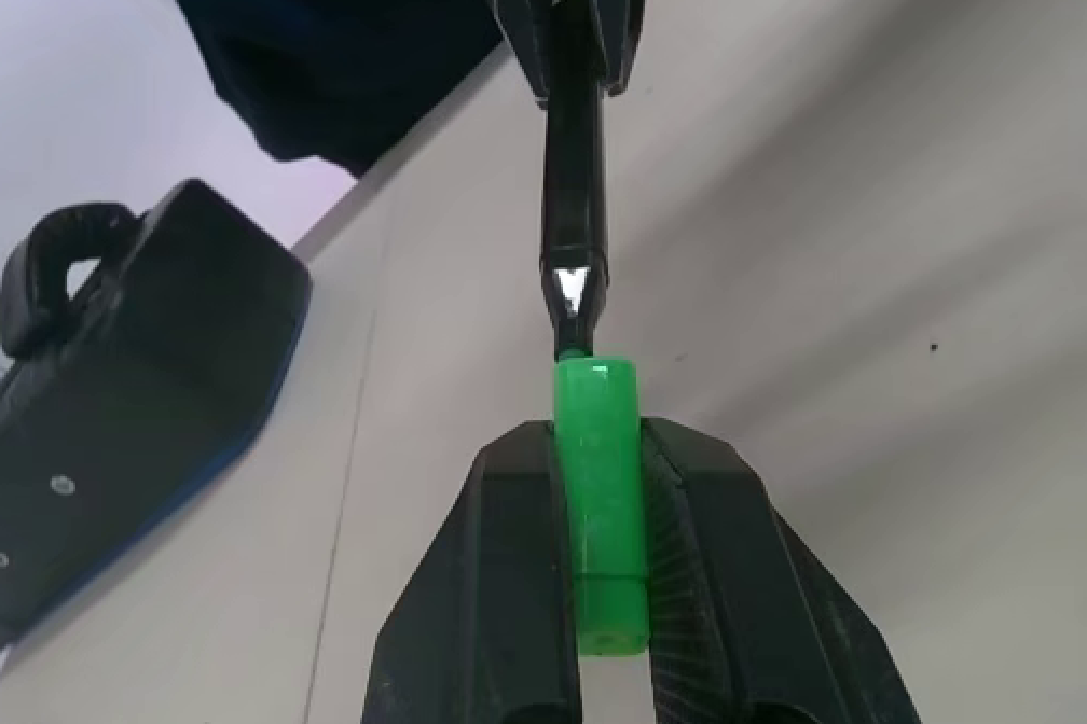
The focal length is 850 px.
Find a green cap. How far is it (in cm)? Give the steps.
Location: (598, 496)
Endpoints: (592, 355), (610, 657)
Size in pixels = √((610 − 592)² + (657 − 355)²) = 303 px
True size ≈ 3.3 cm
Distance = focal length × true size / size in pixels = 850 × 3.3 / 303 = 9.3 cm
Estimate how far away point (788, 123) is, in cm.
27.9
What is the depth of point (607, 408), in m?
0.094
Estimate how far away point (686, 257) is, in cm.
27.7
